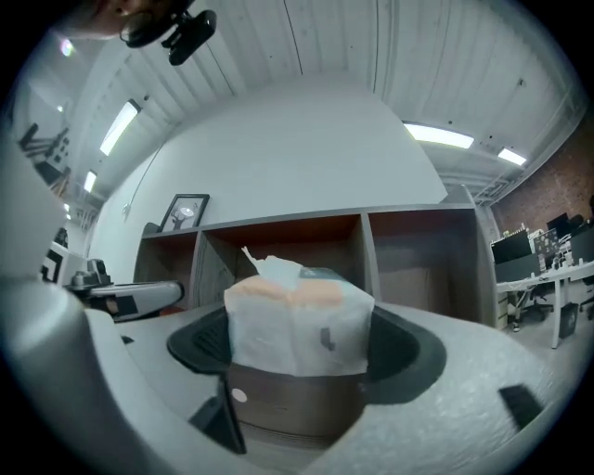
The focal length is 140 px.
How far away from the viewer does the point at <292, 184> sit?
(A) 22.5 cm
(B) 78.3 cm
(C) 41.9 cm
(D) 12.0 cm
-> C
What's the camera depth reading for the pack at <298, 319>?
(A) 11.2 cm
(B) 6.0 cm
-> B
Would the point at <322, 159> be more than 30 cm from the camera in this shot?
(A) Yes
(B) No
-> A
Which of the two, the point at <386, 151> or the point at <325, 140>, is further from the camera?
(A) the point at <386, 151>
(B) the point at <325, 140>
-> B
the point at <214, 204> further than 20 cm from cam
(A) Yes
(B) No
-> A
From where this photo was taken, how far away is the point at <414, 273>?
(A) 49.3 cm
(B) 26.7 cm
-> B
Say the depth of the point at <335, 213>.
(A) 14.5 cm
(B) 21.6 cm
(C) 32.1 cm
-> B
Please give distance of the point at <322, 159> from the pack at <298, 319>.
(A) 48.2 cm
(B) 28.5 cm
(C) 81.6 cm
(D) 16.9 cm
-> A
